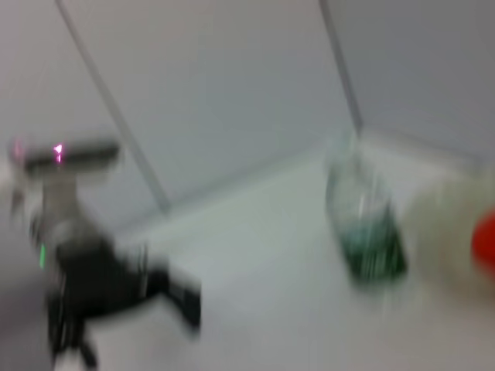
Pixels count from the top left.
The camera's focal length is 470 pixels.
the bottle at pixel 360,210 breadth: 56 mm
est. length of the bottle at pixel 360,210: 127 mm
